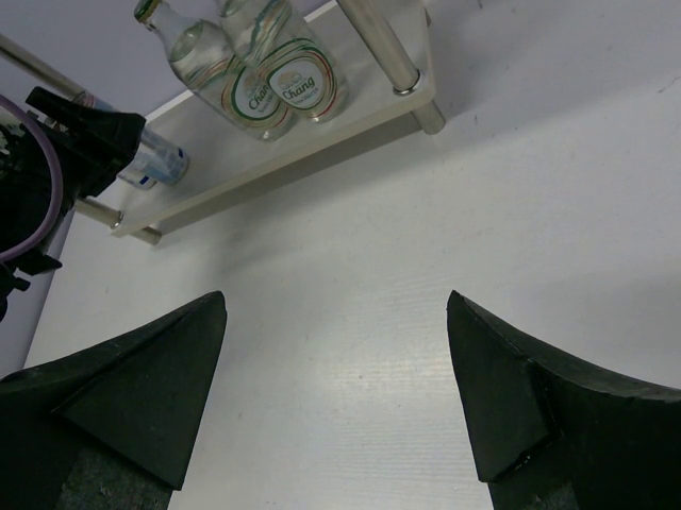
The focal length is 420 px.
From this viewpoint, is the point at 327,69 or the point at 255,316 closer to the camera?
the point at 327,69

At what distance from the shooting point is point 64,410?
0.220ft

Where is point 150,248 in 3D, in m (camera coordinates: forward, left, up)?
(0.648, 0.309, 0.007)

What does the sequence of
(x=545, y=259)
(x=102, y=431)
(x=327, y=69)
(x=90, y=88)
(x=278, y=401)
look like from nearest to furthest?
(x=102, y=431), (x=545, y=259), (x=327, y=69), (x=278, y=401), (x=90, y=88)

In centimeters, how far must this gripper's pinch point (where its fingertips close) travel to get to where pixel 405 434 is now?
22.6

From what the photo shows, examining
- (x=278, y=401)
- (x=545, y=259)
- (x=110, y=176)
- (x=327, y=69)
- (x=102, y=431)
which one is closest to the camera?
(x=102, y=431)

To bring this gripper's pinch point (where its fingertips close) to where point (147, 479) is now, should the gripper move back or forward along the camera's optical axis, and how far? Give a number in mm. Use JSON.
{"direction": "back", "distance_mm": 55}

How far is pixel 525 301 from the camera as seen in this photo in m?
0.319

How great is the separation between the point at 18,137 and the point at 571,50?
51.7 centimetres

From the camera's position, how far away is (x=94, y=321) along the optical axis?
0.661 m

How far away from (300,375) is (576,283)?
256mm

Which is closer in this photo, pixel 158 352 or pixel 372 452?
pixel 158 352

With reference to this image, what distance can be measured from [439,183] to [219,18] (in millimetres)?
241

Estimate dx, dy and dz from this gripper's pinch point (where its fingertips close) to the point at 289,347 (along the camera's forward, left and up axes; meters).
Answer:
(0.277, 0.055, -0.079)

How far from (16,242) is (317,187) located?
291 mm

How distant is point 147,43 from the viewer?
703 mm

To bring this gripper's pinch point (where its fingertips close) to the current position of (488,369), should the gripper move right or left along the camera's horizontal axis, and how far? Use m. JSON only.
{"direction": "right", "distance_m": 0.039}

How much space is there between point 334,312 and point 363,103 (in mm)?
205

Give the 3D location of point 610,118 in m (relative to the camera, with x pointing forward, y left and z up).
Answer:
(0.334, -0.211, 0.109)

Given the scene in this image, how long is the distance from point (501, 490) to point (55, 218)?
41.9 centimetres

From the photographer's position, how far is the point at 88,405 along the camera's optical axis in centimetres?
7.3

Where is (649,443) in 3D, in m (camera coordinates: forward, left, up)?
(0.050, -0.037, -0.023)

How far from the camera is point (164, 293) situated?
58.3 cm

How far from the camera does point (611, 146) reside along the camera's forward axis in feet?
1.068

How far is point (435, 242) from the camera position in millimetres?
379

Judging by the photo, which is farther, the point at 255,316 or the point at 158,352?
the point at 255,316

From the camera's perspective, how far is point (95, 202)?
56.8 cm
